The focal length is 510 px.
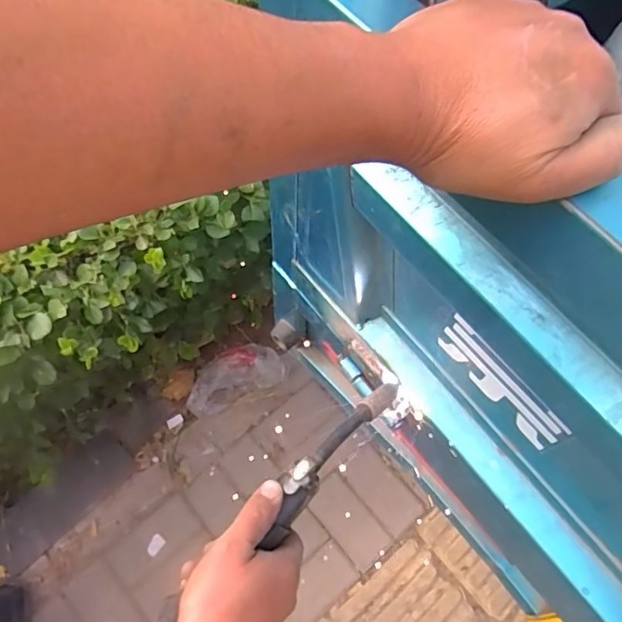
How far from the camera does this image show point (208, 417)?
1191mm

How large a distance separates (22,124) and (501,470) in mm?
438

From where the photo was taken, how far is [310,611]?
3.412 ft

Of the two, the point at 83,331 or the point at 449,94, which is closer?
the point at 449,94

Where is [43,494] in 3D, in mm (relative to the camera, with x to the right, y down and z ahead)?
(-582, 399, 1105)

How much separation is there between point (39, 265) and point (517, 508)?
63.9 centimetres

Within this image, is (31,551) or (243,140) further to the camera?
(31,551)

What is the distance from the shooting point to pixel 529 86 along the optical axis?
185 millimetres

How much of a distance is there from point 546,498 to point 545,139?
34.4 centimetres

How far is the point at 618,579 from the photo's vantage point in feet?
1.308

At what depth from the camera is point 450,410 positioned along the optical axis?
0.460 m

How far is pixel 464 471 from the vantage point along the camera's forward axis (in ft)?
1.831

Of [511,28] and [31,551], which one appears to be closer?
[511,28]

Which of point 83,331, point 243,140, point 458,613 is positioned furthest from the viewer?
point 458,613

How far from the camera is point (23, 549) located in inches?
41.59

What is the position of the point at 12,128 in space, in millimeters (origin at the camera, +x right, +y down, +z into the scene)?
(-64, -39, 109)

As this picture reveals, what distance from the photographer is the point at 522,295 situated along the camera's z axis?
0.984 feet

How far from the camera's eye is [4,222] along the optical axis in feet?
0.414

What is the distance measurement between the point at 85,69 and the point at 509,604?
1.237 meters

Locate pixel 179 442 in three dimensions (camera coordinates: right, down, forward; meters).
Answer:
(-0.304, 0.304, 1.172)

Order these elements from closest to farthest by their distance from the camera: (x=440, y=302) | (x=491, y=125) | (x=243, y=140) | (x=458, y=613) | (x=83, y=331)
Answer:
(x=243, y=140) < (x=491, y=125) < (x=440, y=302) < (x=83, y=331) < (x=458, y=613)

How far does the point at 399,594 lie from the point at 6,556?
816mm
